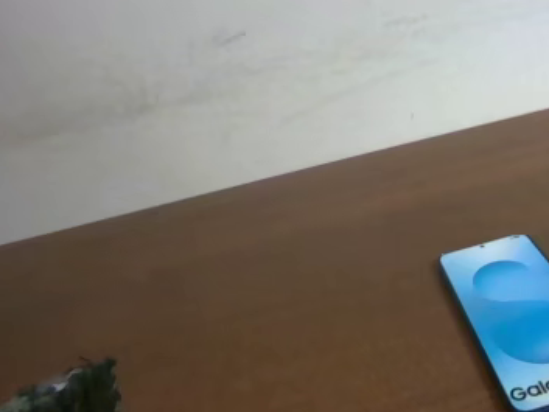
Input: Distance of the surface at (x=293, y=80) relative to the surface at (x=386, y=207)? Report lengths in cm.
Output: About 19.4 cm.
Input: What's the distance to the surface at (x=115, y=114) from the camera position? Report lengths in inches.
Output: About 24.0 in.
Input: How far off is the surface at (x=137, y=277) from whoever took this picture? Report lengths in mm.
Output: About 516 mm.
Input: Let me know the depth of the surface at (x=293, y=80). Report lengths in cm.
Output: About 58.6 cm.
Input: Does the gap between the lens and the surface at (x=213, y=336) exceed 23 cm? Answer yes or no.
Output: Yes.
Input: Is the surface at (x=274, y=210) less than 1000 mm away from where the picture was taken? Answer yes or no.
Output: Yes.
